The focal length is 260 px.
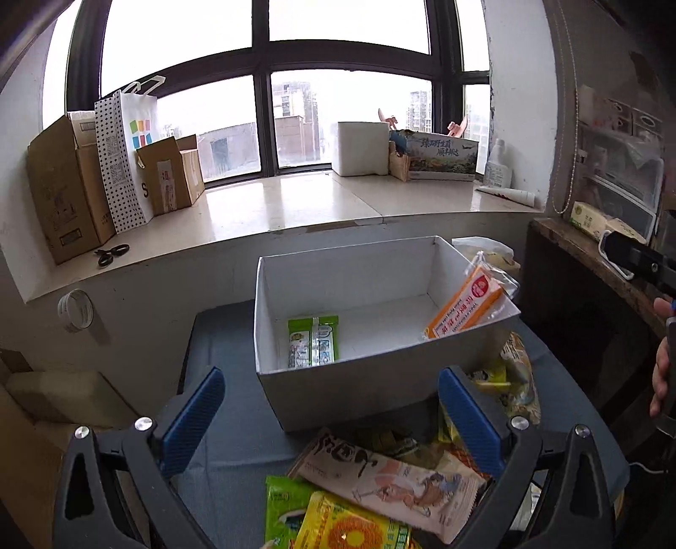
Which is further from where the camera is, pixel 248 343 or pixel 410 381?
pixel 248 343

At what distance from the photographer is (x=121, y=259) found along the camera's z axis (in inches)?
15.26

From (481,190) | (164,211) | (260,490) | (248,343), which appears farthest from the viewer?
(481,190)

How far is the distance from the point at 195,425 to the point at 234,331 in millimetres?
354

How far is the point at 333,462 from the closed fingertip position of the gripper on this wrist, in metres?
0.156

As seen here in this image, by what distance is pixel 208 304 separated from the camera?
0.455 meters

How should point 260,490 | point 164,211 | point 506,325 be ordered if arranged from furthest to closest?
point 164,211 > point 506,325 > point 260,490

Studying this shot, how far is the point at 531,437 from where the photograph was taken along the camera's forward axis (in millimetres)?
53

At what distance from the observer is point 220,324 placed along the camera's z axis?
426mm

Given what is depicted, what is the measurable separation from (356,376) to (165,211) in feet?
2.288

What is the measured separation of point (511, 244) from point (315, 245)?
53.2 centimetres

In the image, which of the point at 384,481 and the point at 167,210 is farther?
the point at 167,210

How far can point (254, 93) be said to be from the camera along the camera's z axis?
66.9 cm

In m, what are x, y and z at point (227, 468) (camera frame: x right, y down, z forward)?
(-0.119, 0.198, 0.225)

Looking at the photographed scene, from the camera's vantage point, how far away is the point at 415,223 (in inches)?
18.63

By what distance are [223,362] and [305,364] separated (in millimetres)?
132

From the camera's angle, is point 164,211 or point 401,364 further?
point 164,211

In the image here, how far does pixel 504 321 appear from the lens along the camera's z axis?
0.775ft

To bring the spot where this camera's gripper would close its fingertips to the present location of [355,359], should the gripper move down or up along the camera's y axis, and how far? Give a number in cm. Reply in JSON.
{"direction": "down", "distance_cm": 2.0}

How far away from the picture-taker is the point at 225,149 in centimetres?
77.5

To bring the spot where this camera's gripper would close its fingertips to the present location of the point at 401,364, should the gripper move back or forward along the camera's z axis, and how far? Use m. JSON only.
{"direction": "forward", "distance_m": 0.099}

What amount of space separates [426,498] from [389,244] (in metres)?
0.341

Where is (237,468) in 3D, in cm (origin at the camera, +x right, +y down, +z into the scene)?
(-10.7, 19.7, 22.6)

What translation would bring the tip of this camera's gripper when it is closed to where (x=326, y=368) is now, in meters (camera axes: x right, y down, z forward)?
(-0.005, 0.028, 0.077)

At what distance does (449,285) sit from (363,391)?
0.240m

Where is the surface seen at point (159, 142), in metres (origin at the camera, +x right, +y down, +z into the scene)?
(-0.451, -0.390, 0.476)

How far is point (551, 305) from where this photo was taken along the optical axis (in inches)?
33.69
